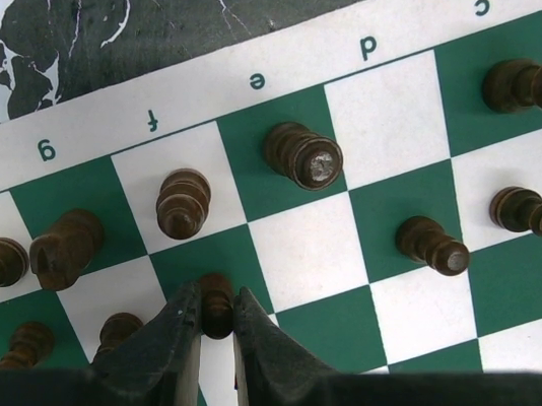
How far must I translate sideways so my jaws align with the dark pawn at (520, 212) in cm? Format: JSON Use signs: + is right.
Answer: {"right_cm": 10.2}
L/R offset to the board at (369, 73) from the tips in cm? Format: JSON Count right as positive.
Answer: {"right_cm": 5.0}
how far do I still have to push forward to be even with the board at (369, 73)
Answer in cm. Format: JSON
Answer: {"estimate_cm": 5.1}
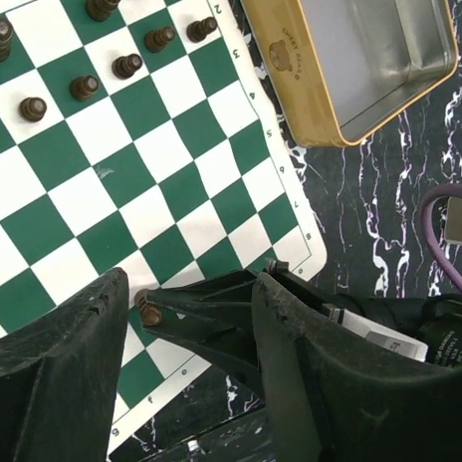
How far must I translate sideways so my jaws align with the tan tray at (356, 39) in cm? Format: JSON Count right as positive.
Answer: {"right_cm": 16.1}
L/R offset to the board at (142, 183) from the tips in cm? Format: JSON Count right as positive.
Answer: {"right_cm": -3.8}
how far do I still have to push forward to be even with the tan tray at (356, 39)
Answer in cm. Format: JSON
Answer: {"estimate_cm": 32.9}
